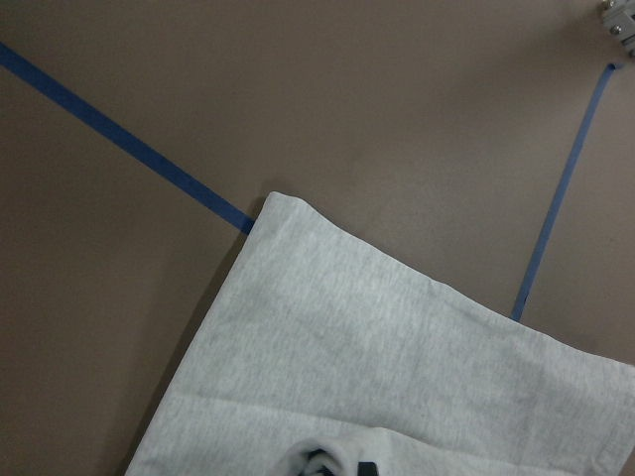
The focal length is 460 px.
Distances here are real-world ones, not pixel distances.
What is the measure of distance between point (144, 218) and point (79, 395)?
9.6 cm

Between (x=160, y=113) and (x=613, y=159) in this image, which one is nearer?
(x=160, y=113)

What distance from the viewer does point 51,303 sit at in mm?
232

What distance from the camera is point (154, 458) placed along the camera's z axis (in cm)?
23.9

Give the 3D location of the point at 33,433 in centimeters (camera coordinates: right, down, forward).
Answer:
(-13.7, 9.3, 22.1)

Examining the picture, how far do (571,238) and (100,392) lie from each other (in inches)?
14.81

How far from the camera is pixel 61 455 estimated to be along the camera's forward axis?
0.225m

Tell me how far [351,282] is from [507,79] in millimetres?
235

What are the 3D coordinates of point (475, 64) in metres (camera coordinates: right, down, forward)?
(0.129, -0.144, 0.378)

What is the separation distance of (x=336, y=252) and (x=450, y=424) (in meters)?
0.146

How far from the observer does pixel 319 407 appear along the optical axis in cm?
28.0

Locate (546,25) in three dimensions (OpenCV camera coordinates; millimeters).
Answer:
(209, -198, 421)

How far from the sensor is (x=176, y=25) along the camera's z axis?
27.9 centimetres

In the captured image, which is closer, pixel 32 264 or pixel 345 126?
pixel 32 264

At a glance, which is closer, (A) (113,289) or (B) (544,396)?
(A) (113,289)

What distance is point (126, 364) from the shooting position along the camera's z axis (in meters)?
0.242

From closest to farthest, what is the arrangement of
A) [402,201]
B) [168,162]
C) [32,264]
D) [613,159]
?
1. [32,264]
2. [168,162]
3. [402,201]
4. [613,159]

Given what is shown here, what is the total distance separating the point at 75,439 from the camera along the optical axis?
0.228 m

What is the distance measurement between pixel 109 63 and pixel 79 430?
0.197 meters

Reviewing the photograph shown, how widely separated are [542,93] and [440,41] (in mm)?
113

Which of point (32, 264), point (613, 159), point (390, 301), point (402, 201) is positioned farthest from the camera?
point (613, 159)

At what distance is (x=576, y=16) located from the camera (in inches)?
17.34

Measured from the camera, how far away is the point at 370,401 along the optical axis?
0.968 feet
